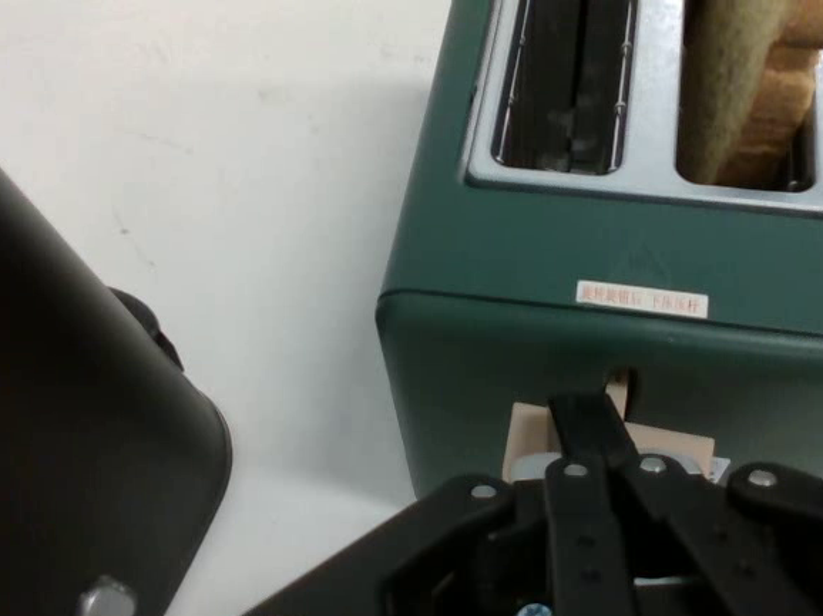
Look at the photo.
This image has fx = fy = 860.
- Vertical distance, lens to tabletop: 34 cm
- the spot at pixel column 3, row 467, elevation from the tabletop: 13 cm
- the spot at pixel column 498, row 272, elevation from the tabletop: 16 cm
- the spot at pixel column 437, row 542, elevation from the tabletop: 21 cm
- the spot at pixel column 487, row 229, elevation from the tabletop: 16 cm
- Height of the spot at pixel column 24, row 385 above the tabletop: 14 cm
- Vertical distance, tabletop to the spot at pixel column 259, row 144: 0 cm
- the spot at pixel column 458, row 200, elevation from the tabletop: 16 cm
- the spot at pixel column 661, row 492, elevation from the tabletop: 20 cm
